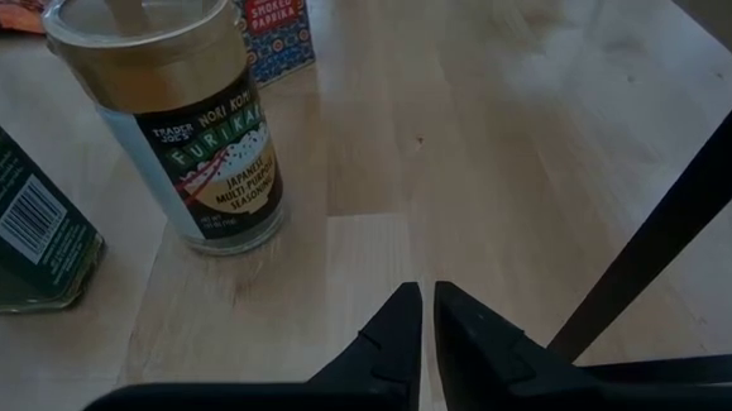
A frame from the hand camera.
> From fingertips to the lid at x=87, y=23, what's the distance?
5.7 inches
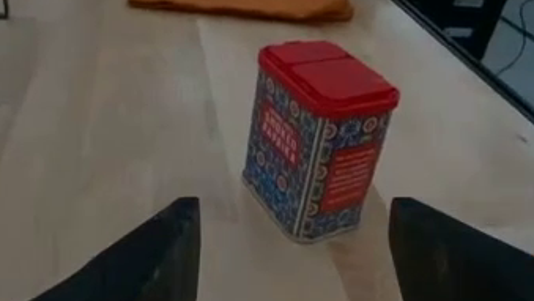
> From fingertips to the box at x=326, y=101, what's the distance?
4.5 inches
